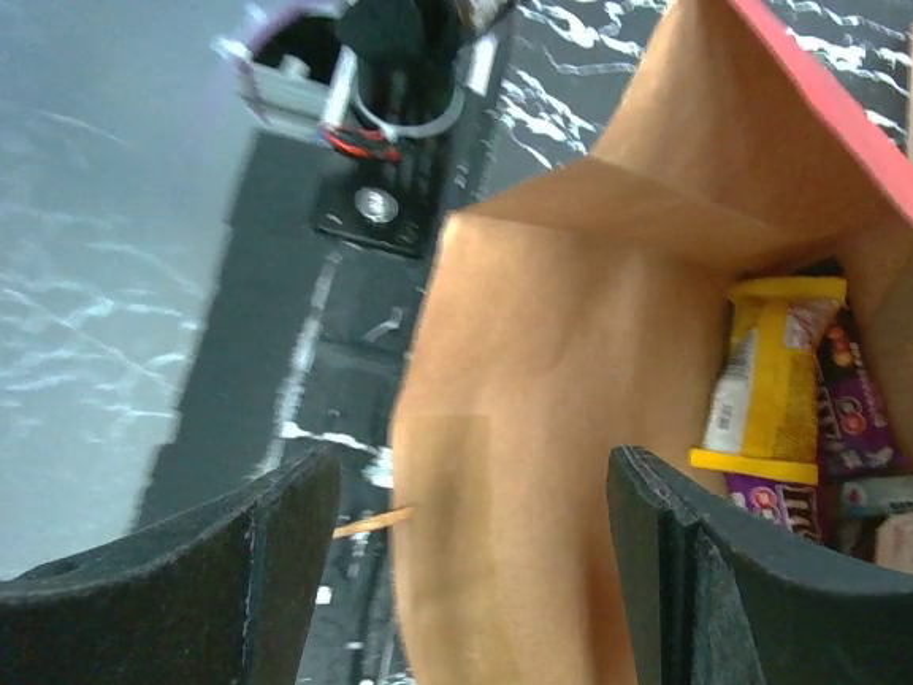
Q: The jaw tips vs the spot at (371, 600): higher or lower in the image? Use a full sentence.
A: The jaw tips are higher in the image.
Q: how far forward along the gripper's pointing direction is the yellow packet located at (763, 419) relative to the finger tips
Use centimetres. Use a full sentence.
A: The yellow packet located at (763, 419) lies ahead of the gripper tips, along the gripper axis, by 11.9 centimetres.
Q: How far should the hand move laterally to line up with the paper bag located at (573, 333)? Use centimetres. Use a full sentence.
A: In the left-right direction, the paper bag located at (573, 333) is displaced from the claw by 4.1 centimetres right.
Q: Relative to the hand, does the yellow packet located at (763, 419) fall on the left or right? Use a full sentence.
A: Aligning the TCP with the yellow packet located at (763, 419) requires a shift to the right.
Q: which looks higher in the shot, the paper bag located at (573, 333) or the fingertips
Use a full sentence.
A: The paper bag located at (573, 333) is higher in the shot.
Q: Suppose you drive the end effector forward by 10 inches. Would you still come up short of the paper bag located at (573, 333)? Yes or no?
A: no
